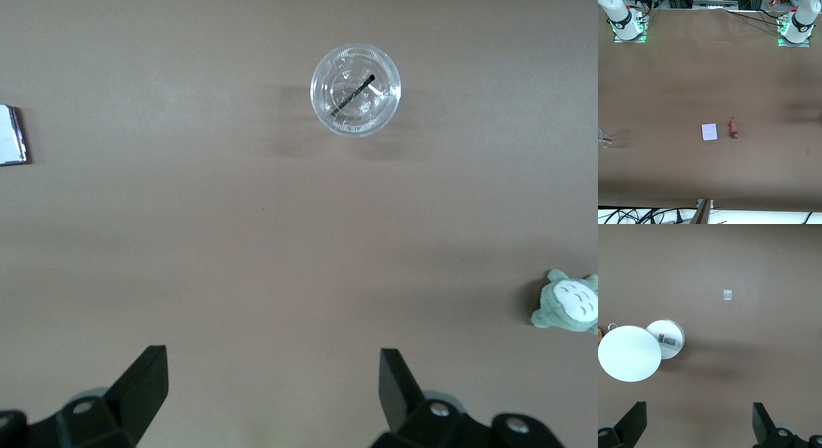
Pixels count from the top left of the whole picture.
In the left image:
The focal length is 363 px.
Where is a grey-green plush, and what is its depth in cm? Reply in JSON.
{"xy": [567, 303], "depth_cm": 51.5}
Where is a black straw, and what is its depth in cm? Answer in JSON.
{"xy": [357, 92], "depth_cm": 39.4}
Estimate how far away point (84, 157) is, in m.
0.565
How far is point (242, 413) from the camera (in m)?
0.644
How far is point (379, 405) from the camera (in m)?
0.629
